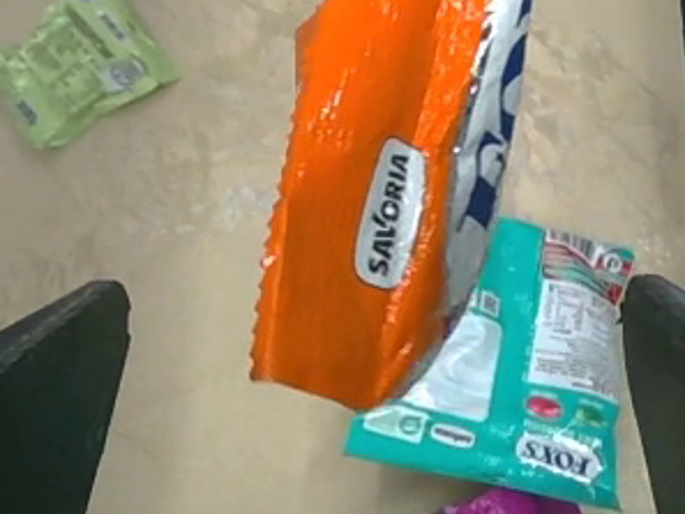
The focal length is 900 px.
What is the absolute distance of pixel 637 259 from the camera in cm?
53.5

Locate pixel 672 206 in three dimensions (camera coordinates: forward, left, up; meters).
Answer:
(0.547, -0.206, 0.031)

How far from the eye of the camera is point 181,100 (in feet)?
1.875

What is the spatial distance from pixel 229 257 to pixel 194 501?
0.440 feet

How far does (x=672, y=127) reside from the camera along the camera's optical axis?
0.566 metres

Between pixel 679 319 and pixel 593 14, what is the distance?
524 millimetres

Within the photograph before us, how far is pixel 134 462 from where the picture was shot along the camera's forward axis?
496mm

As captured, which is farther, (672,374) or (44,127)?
(44,127)

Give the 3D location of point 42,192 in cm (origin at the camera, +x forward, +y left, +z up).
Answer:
(55.0, 17.8, 4.0)

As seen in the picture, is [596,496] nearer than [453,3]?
No

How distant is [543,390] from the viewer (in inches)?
18.32

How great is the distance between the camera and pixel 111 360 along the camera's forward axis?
0.148 meters

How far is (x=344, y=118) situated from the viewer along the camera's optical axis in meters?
0.133

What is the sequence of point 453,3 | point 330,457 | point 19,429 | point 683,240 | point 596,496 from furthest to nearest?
point 683,240, point 330,457, point 596,496, point 453,3, point 19,429

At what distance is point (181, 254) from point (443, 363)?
6.69 inches

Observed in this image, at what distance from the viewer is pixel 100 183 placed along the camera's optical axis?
0.552 m

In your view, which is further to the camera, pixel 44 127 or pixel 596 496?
pixel 44 127

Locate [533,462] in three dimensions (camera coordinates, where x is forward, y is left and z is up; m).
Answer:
(0.452, -0.095, -0.101)

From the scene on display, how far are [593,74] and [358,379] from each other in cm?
50.0

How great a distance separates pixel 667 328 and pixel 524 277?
376mm

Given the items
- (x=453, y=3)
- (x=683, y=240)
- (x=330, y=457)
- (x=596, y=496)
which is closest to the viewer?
(x=453, y=3)

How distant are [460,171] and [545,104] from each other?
453 millimetres

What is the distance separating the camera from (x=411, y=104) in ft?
0.459
